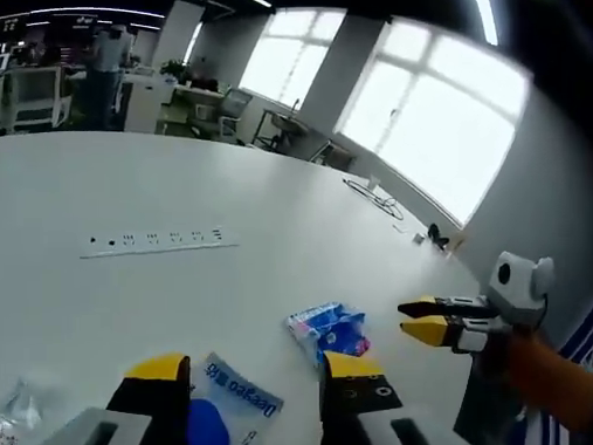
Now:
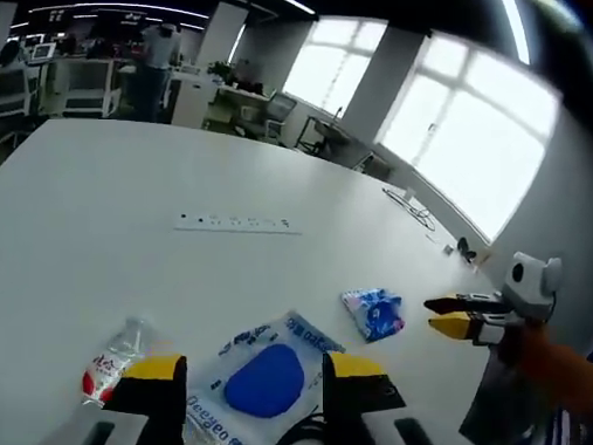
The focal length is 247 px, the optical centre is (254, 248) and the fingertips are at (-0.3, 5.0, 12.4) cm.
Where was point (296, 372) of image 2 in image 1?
[219, 433]
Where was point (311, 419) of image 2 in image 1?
out of view
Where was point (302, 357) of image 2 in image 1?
[226, 414]
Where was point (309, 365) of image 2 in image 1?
[236, 423]
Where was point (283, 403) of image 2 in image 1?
out of view
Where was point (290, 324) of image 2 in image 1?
[211, 372]
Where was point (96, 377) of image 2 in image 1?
out of view
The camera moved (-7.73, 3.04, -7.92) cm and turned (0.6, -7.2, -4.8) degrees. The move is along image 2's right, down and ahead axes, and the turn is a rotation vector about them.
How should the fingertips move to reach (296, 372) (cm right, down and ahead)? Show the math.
Match in image 1: (219, 433)
Lens distortion: too large to triangulate
Depth ≈ 27.1 cm
Right of the camera ≈ 5.1 cm
Down from the camera ≈ 15.2 cm
Offset = (right, down, depth) - fingertips = (5.1, 15.2, 27.1) - (-0.3, 5.0, 12.4) = (5.4, 10.2, 14.7) cm
Between the fingers? no
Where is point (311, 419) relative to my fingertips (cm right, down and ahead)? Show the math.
Match in image 1: out of view, so can't triangulate
Depth ≈ 23.0 cm
Right of the camera ≈ 6.6 cm
Down from the camera ≈ 19.9 cm
Offset = (right, down, depth) - fingertips = (6.6, 19.9, 23.0) - (-0.3, 5.0, 12.4) = (6.9, 14.9, 10.6) cm
Between the fingers? no
